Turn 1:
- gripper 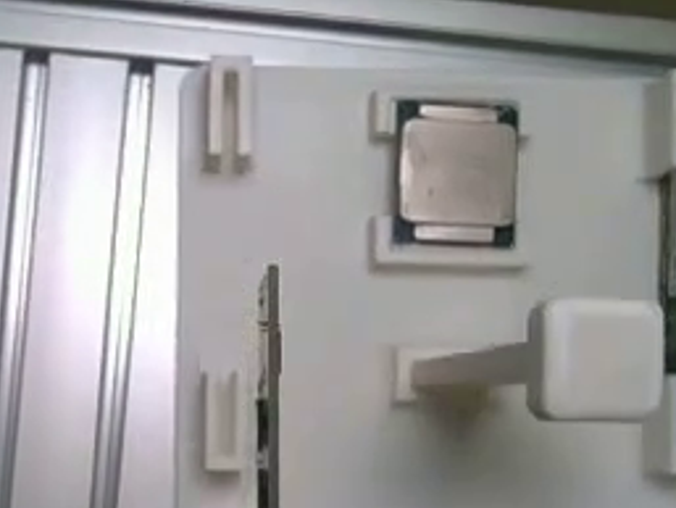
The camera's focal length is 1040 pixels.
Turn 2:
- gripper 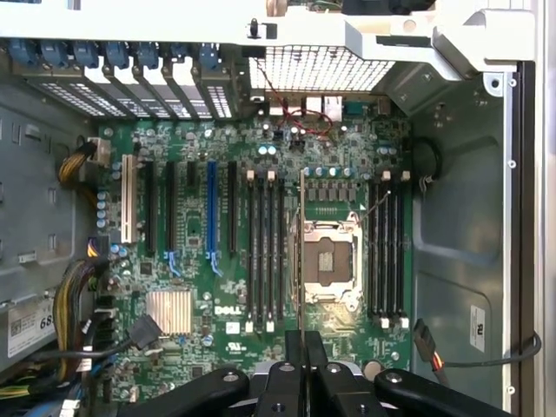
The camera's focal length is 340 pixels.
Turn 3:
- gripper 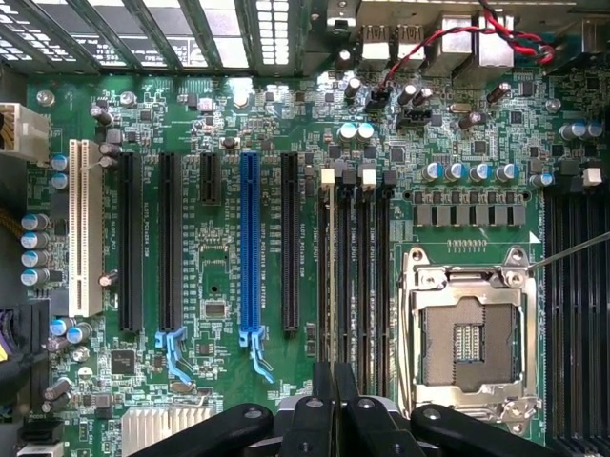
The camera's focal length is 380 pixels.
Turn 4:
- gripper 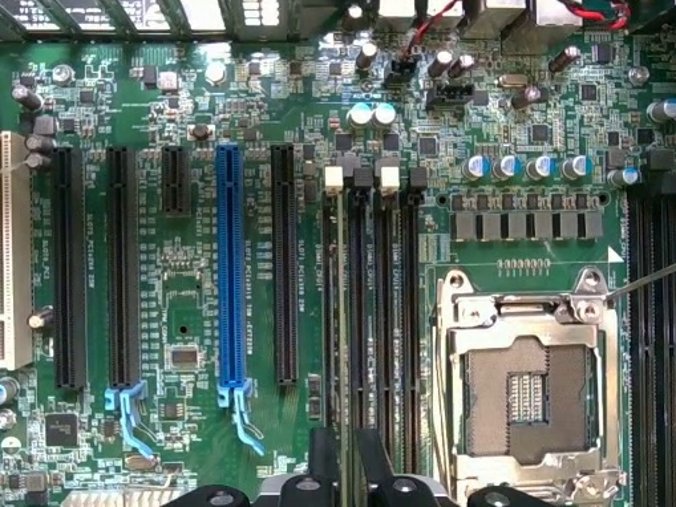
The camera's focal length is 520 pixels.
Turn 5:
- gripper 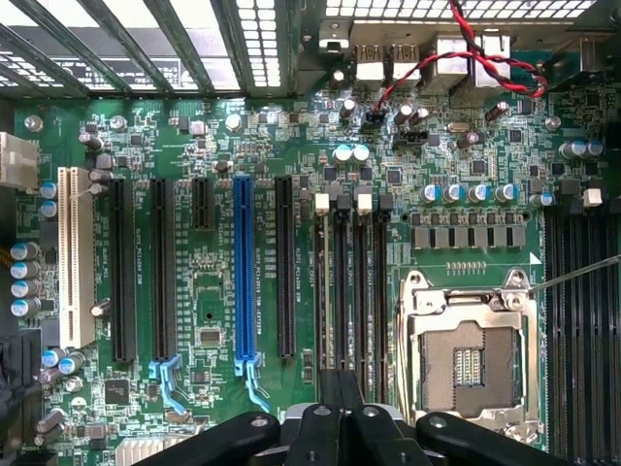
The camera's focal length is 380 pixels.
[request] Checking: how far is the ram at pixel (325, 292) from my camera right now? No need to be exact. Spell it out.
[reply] One hundred ninety-eight millimetres
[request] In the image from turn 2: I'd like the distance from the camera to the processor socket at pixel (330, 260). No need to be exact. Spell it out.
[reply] Three hundred fifty-three millimetres
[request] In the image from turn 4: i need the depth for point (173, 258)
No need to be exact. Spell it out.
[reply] Two hundred millimetres
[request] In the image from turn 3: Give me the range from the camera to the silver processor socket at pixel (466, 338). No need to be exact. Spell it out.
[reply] Two hundred millimetres
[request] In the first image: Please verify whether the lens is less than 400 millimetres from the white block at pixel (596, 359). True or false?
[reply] True
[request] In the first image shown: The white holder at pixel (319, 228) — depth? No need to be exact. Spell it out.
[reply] Three hundred ninety-two millimetres
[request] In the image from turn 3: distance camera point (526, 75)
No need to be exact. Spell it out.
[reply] Two hundred six millimetres
